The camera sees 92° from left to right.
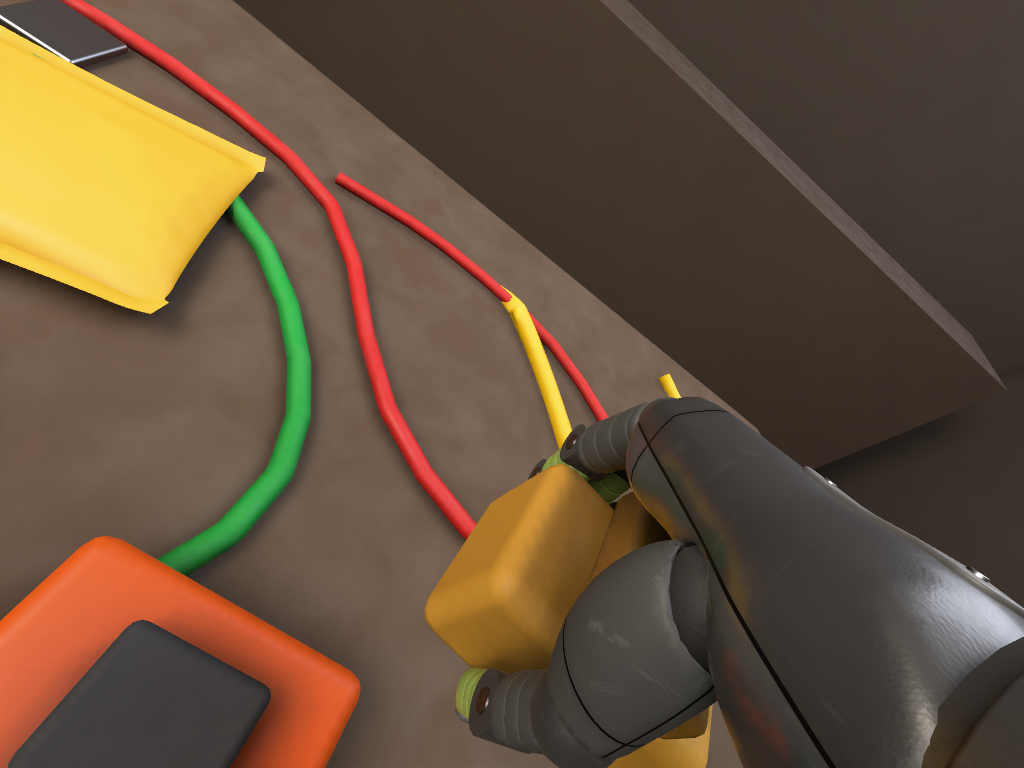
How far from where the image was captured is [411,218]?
0.497 meters

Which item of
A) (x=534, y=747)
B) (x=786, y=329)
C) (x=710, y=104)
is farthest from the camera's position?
(x=786, y=329)

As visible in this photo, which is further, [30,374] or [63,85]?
[63,85]

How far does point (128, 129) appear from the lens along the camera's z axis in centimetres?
34.7

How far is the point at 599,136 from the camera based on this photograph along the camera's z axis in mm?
1246

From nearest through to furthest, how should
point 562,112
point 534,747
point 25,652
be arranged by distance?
point 534,747
point 25,652
point 562,112

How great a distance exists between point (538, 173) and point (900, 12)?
922mm

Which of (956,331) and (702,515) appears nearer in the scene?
(702,515)

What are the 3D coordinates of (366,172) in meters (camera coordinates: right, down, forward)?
(-0.152, -0.221, 0.513)

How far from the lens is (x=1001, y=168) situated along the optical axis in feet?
4.230

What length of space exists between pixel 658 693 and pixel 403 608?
0.253 metres

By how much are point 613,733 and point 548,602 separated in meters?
0.043

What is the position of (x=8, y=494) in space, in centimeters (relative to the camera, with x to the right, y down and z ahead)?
(-24.2, 5.3, 23.6)

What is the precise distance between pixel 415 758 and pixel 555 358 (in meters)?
0.358

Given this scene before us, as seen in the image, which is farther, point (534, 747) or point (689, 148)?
point (689, 148)

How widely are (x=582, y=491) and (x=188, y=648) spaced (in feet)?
0.524

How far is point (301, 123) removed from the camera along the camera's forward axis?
497mm

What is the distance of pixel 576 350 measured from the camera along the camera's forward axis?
551mm

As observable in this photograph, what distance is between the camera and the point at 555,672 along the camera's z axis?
0.105 m

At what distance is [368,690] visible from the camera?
27.4cm

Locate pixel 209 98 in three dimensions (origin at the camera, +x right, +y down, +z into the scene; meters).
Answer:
(-0.270, -0.255, 0.437)

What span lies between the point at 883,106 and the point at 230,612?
174.0 cm

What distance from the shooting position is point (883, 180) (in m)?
1.385
